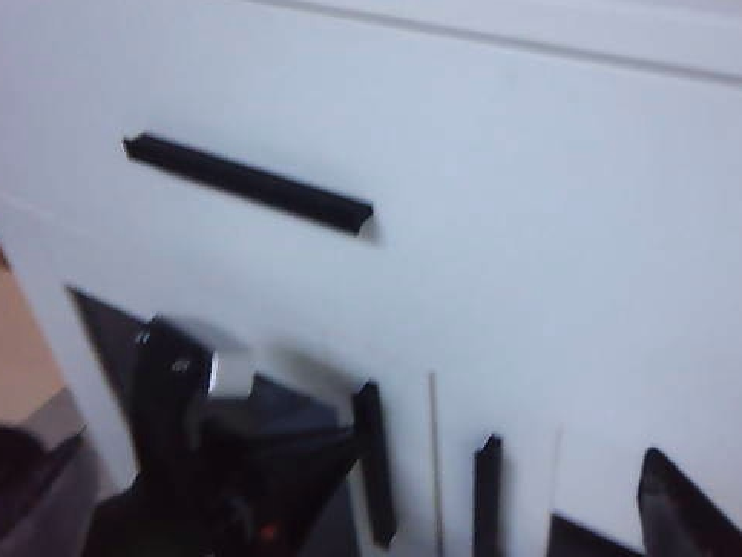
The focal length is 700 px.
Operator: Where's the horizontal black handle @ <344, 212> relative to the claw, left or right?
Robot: Looks like left.
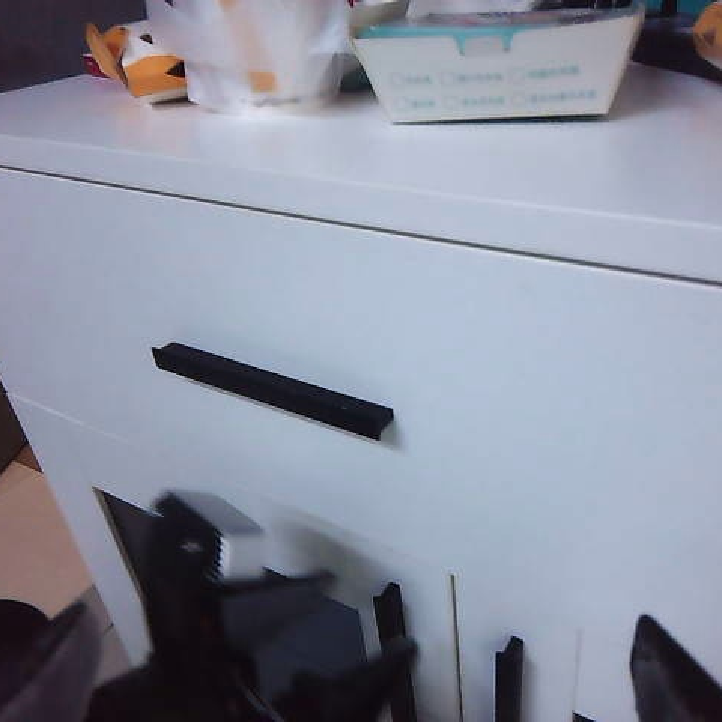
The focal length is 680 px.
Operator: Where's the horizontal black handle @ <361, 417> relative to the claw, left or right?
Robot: Looks like left.
